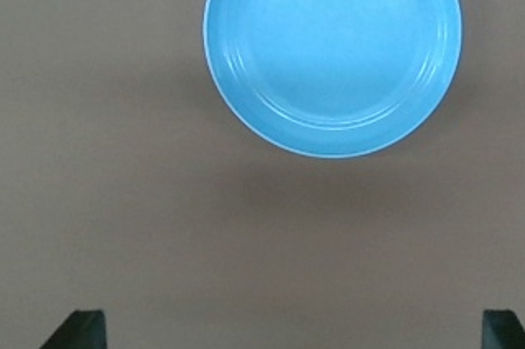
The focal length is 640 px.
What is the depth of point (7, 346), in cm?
57.0
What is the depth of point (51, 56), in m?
0.519
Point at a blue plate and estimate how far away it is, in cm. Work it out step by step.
Position in the image: (333, 22)
Edges: (204, 30), (459, 30)
Size in pixels = 459 - 204 = 255 px
Physical size ≈ 19.7 cm
Distance from the camera = focal length × physical size / size in pixels = 640 × 19.7 / 255 = 49.4 cm
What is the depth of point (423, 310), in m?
0.563
